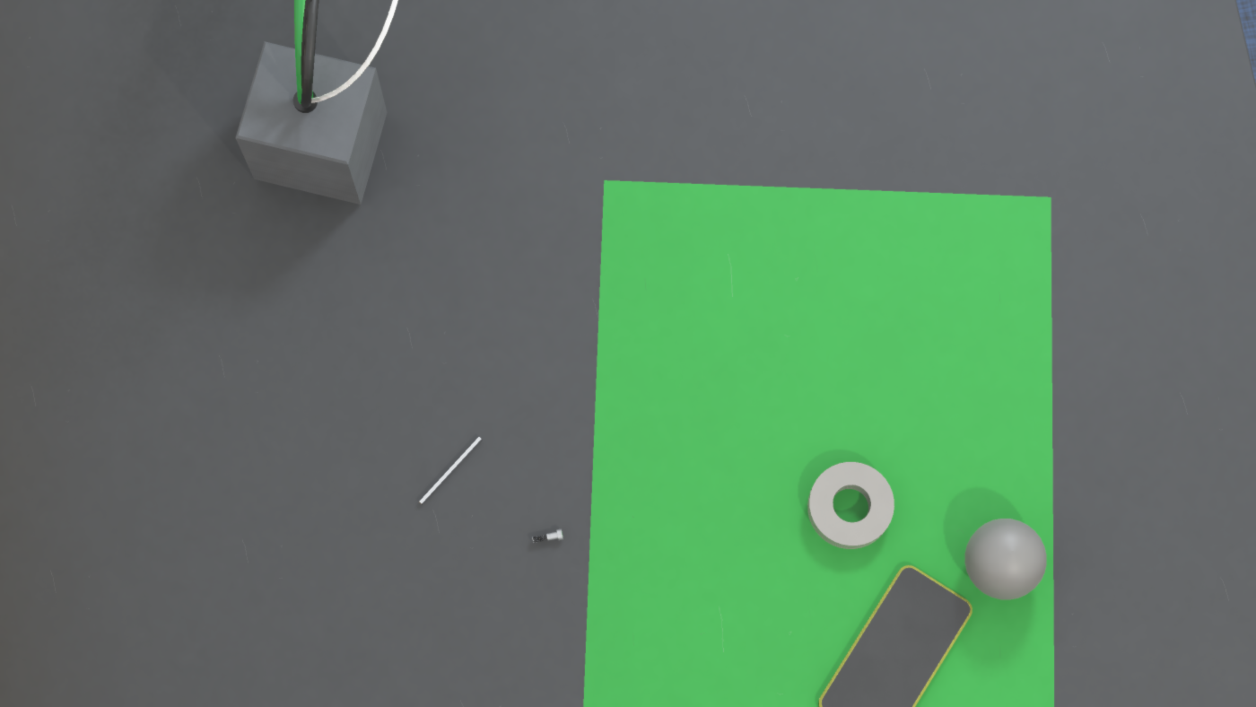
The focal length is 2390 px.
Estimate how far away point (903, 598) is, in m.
1.985
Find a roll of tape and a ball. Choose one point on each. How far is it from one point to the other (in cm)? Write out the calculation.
Roll of tape: at (862, 484), depth ≈ 199.7 cm
Ball: at (1006, 559), depth ≈ 193.6 cm
Offset across the image ≈ 12.4 cm
Depth offset = 199.7 − 193.6 = 6.1 cm
Total distance = √(offset across the image² + depth offset²) = √(12.4² + 6.1²) = 13.8 cm
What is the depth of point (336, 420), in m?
2.023
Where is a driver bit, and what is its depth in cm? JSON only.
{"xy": [450, 470], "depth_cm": 201.0}
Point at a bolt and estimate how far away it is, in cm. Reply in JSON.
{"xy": [549, 536], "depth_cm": 199.5}
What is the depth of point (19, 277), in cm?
204.9
